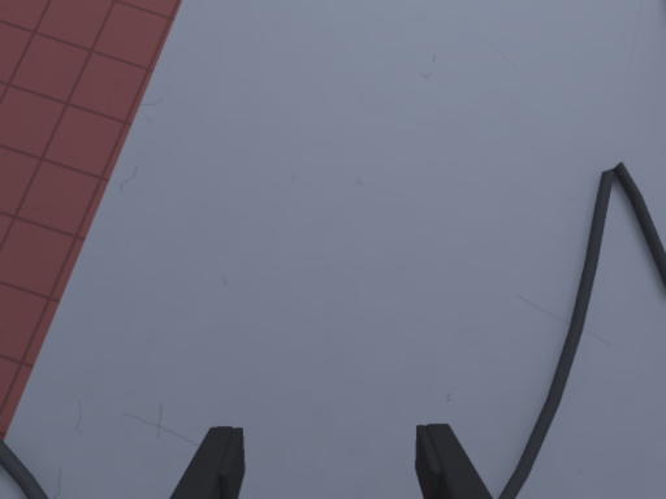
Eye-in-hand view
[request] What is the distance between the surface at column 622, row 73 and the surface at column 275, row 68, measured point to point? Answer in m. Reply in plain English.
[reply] As the crow flies, the surface at column 622, row 73 to the surface at column 275, row 68 is 0.131m.
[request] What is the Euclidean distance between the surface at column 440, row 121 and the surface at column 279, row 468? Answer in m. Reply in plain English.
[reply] The distance of the surface at column 440, row 121 from the surface at column 279, row 468 is about 0.130m.
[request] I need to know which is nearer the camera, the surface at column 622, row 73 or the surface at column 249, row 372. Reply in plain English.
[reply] Comparing the surface at column 622, row 73 with the surface at column 249, row 372, the nearer to the camera is the surface at column 249, row 372.
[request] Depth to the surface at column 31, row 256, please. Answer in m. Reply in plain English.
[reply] The distance from the camera to the surface at column 31, row 256 is 0.146m.
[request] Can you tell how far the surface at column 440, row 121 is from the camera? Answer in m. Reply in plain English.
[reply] The camera is separated from the surface at column 440, row 121 by 0.161m.
